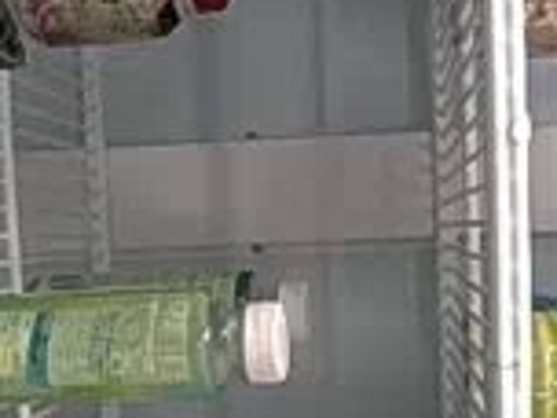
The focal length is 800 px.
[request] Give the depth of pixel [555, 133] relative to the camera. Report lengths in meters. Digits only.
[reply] 0.622
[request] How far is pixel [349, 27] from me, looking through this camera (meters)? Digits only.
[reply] 0.660
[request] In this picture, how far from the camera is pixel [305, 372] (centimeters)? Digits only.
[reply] 66.1
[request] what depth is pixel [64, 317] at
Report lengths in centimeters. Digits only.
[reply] 39.3
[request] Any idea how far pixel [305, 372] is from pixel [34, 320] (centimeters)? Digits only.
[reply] 31.4
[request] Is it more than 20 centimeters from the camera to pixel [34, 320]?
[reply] Yes.
